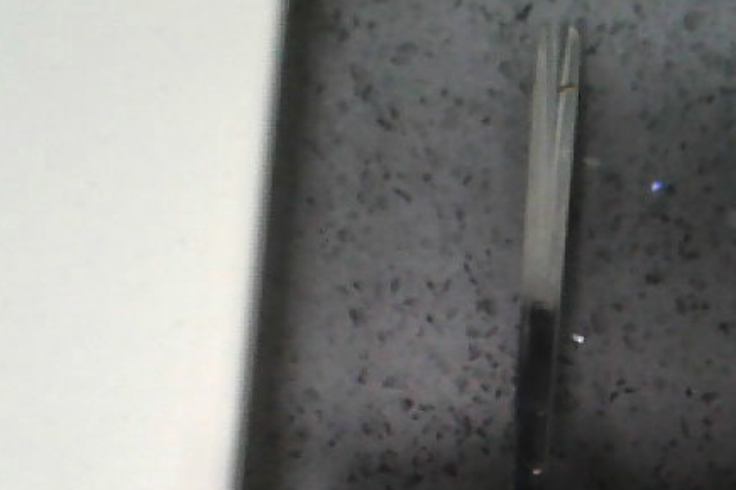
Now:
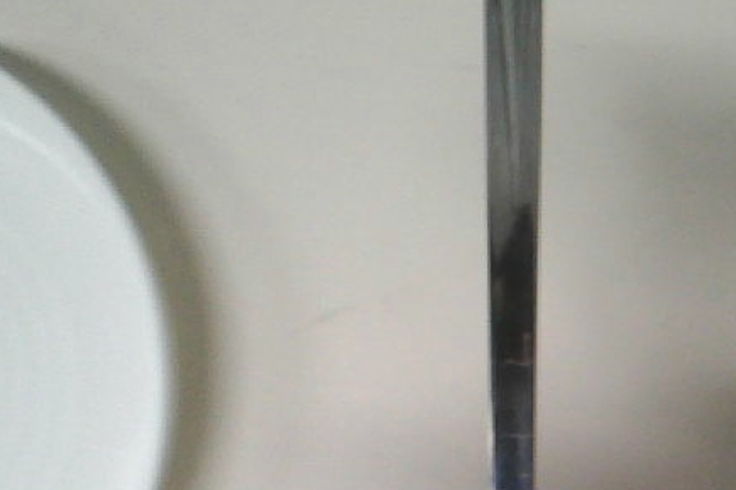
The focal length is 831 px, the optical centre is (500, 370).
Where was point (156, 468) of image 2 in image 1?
out of view
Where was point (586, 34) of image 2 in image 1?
out of view
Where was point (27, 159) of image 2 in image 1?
out of view
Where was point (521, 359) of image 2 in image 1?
moved
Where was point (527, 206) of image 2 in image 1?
moved
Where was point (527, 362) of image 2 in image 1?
moved
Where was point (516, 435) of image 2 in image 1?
moved
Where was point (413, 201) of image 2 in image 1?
out of view
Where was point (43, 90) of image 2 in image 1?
out of view
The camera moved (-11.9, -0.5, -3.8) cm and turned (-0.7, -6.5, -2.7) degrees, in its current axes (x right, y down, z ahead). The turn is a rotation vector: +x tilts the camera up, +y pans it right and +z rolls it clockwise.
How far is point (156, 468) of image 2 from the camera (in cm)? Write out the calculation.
Same point in image 1: out of view, so can't triangulate
Estimated depth ≈ 21.7 cm
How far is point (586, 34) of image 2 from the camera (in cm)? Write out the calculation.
Same point in image 1: out of view, so can't triangulate
Estimated depth ≈ 21.1 cm
